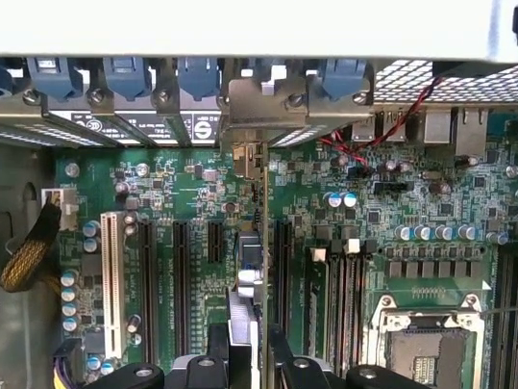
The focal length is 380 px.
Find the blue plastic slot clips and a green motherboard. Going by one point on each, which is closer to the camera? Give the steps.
Blue plastic slot clips: at (126, 77), depth: about 10.3 cm
Green motherboard: at (361, 192), depth: about 23.1 cm
Depths: 10.3 < 23.1
Answer: blue plastic slot clips
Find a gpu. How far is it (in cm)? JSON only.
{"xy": [253, 273], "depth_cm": 14.6}
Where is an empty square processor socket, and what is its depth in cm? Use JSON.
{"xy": [424, 346], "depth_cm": 23.9}
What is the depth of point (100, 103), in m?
0.12
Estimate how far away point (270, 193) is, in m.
0.23
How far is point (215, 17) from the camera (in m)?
0.07
